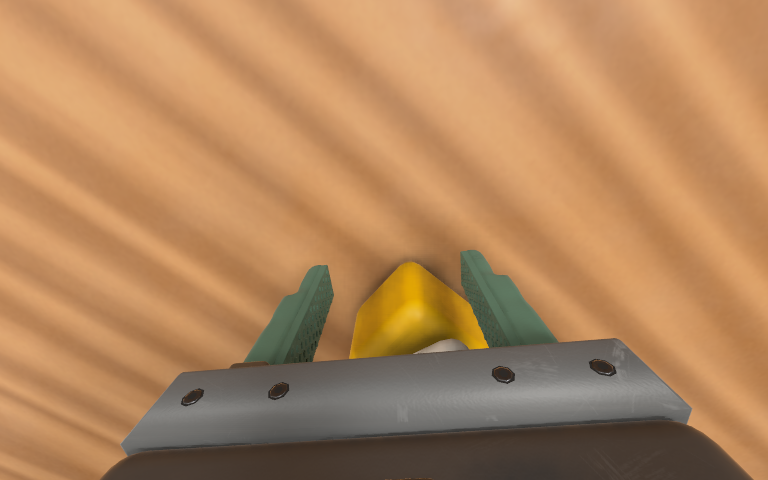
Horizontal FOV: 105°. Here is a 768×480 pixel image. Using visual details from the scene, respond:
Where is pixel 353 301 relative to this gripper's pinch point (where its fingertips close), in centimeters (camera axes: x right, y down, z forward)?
(-2.8, 2.5, 4.8)

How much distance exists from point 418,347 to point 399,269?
0.169ft

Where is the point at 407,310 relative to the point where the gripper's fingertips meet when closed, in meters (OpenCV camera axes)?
(0.006, 0.016, -0.017)

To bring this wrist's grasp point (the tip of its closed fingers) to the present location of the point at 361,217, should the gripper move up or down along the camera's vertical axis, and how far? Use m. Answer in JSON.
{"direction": "up", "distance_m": 0.033}

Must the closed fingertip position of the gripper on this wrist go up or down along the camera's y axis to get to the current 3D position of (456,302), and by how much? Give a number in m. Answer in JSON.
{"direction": "down", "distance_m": 0.019}

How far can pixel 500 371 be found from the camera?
0.07 metres

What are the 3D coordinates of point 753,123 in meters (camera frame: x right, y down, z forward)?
(0.201, -0.063, 0.162)

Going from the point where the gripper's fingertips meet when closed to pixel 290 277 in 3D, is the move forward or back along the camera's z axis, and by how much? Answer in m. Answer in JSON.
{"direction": "forward", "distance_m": 0.042}

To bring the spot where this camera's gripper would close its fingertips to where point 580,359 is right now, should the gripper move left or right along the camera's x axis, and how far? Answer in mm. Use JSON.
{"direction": "right", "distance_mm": 38}

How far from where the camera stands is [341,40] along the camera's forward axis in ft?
0.50

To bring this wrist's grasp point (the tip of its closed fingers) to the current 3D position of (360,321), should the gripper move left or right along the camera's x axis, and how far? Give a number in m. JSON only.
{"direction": "left", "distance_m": 0.020}

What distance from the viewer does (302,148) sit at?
17.2cm

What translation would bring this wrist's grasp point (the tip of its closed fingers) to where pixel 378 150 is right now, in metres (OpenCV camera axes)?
(-0.009, -0.070, 0.009)

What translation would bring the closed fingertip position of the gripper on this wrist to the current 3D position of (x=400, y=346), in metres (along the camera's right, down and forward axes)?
(0.002, 0.035, -0.014)

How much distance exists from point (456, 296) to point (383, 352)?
0.211 feet

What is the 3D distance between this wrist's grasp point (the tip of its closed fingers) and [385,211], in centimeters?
4.3

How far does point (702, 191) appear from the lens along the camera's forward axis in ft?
0.58

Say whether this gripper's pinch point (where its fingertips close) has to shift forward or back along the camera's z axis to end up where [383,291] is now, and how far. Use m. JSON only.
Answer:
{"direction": "forward", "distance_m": 0.021}

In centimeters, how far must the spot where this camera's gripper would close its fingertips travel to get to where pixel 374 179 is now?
5.8

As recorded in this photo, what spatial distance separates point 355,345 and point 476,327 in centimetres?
7.0
